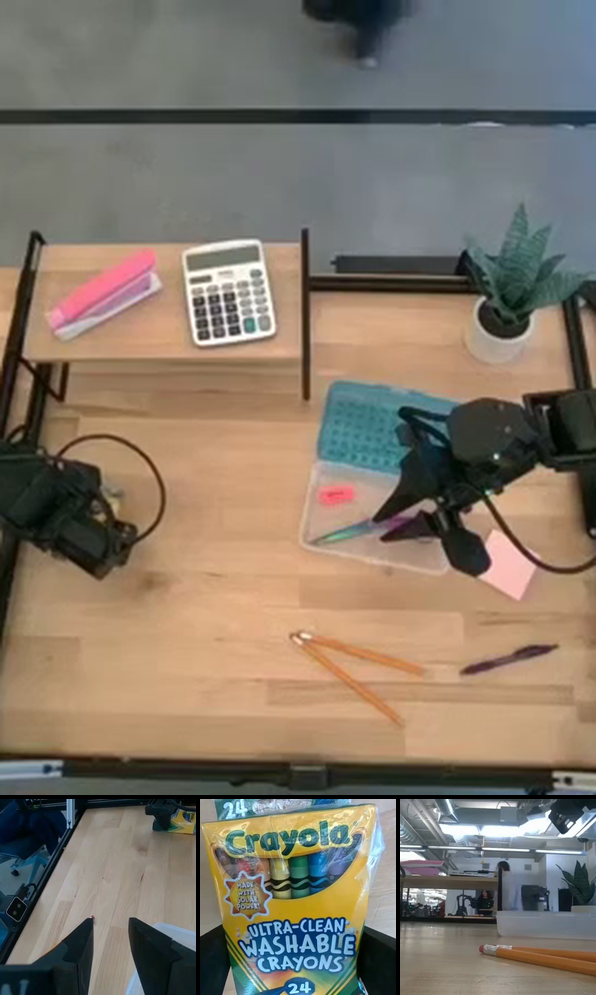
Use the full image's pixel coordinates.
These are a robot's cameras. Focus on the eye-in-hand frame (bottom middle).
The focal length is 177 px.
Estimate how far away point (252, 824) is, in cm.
6.9
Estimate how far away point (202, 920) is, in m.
0.112
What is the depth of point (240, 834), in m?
0.070
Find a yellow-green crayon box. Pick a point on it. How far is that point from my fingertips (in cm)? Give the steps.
Where the fingertips would meet: at (289, 929), depth ~ 11.0 cm
Yellow-green crayon box: at (294, 908), depth ~ 7.6 cm
Ahead = object depth - fingertip depth = 7.6 - 11.0 = -3.4 cm
Right of the fingertips ~ -0.1 cm
Down from the fingertips ~ -1.5 cm
Distance = sqrt(ahead**2 + right**2 + down**2) = sqrt((-3.4)**2 + (-0.1)**2 + (-1.5)**2) = 3.7 cm
